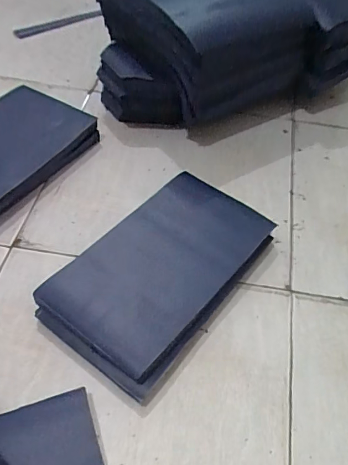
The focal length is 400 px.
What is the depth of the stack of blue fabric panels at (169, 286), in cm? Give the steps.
Edge pixels: (217, 188), (82, 357)
Real size ≈ 29.2 cm
Size in pixels = √((217 − 82)² + (357 − 188)²) = 216 px
Distance from the camera = focal length × real size / size in pixels = 400 × 29.2 / 216 = 54.1 cm
